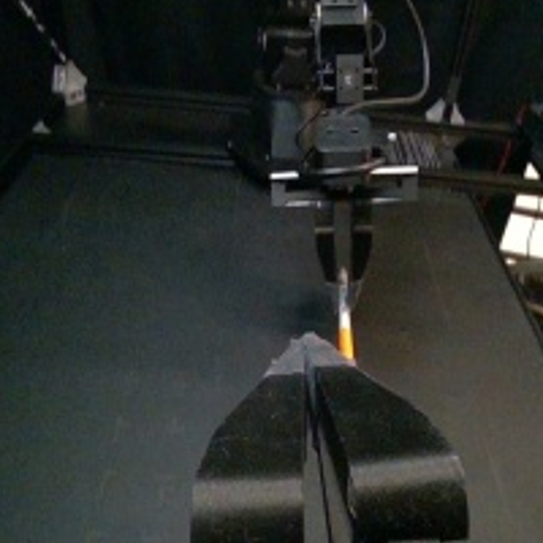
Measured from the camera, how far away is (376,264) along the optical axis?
0.585 metres

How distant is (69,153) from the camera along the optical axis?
701 millimetres

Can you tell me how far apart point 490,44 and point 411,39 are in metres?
0.164

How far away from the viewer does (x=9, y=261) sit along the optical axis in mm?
536

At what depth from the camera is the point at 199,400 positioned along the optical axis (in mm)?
431

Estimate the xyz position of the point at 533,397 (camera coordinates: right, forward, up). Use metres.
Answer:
(0.296, 0.459, -0.107)

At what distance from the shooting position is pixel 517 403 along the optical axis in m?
0.451

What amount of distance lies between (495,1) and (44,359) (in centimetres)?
87.8

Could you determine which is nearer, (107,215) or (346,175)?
(346,175)

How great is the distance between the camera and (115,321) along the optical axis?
19.23 inches

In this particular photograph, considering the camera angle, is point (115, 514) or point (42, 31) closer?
point (115, 514)

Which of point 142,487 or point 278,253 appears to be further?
point 278,253

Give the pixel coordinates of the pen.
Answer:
(346, 321)

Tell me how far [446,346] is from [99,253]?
1.455ft

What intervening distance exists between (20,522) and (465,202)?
0.688m

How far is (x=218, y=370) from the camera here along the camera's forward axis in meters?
0.454

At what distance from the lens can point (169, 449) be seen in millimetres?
395

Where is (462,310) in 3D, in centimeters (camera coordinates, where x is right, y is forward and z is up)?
(24.9, 53.9, -3.8)
